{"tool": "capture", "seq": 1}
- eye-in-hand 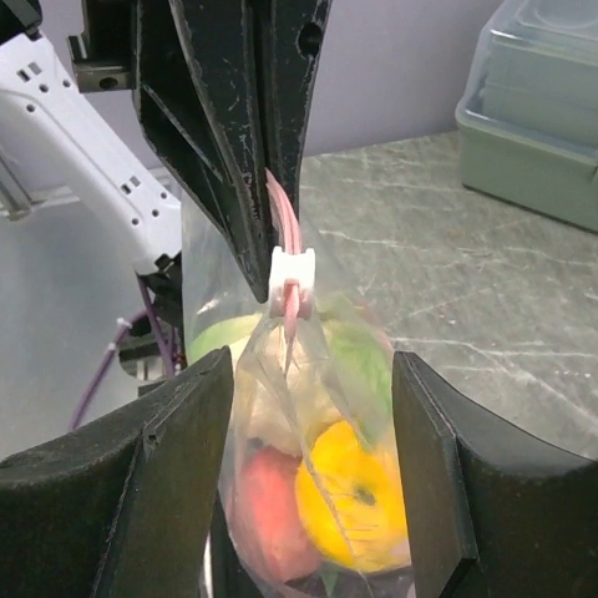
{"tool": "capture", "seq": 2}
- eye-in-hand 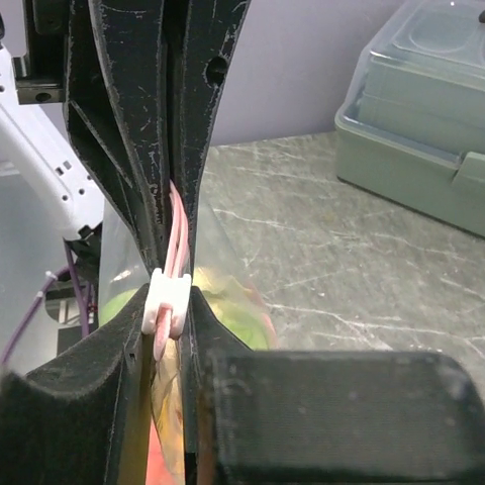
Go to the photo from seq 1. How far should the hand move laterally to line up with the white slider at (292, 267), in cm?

left: 0.7 centimeters

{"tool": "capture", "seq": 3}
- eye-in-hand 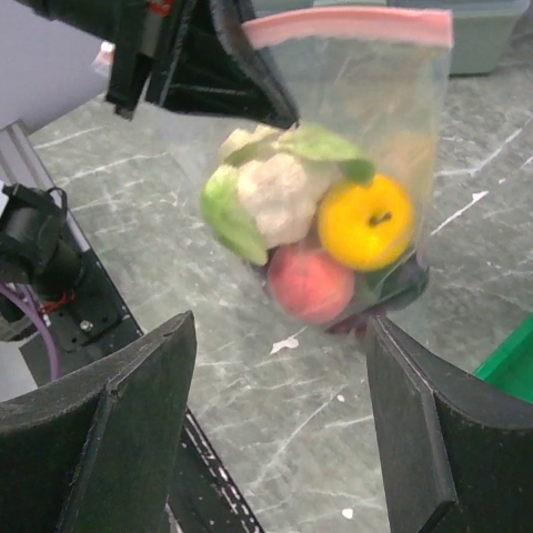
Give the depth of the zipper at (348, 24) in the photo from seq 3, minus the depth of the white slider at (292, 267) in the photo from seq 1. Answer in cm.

5.6 centimeters

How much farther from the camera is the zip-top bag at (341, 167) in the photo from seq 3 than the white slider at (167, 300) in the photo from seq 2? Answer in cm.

21.5 centimeters

